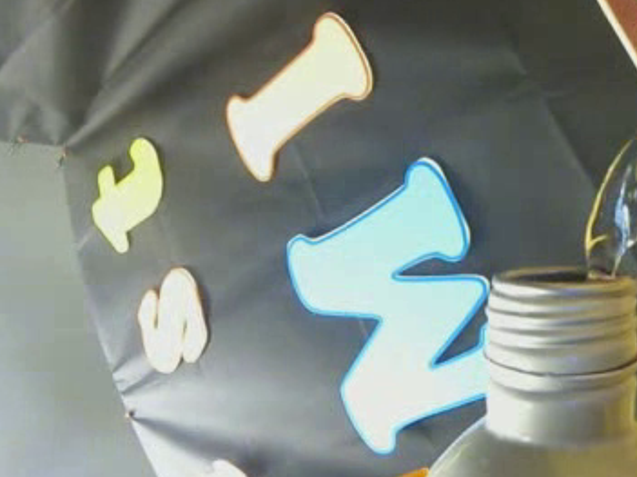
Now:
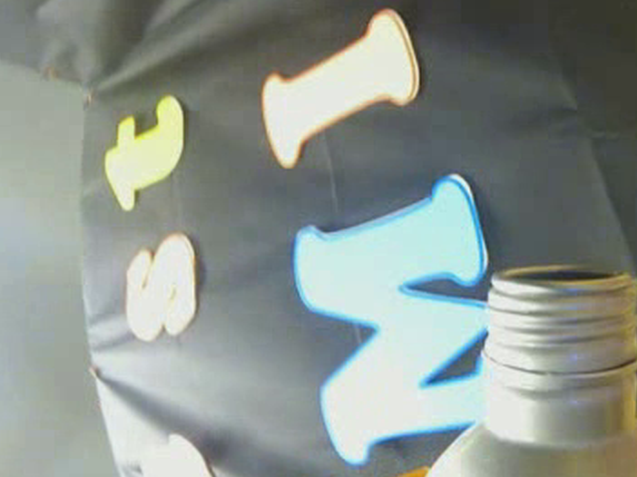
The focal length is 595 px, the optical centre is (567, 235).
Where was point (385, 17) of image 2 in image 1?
[327, 19]
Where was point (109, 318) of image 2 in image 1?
[130, 360]
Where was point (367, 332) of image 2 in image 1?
[371, 324]
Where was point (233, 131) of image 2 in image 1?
[206, 158]
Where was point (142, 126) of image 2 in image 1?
[120, 171]
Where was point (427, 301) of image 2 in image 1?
[421, 284]
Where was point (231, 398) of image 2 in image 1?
[259, 413]
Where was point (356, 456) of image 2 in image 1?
[384, 445]
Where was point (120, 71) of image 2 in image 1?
[86, 123]
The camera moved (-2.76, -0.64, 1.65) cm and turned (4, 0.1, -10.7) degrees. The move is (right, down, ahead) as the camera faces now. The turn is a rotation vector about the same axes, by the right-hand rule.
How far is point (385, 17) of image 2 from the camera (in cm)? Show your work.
Match in image 1: (327, 19)
Lens distortion: too large to triangulate
Depth by eye ≈ 85.3 cm
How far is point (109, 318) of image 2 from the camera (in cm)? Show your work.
Match in image 1: (130, 360)
Lens distortion: too large to triangulate
Depth by eye ≈ 96.3 cm
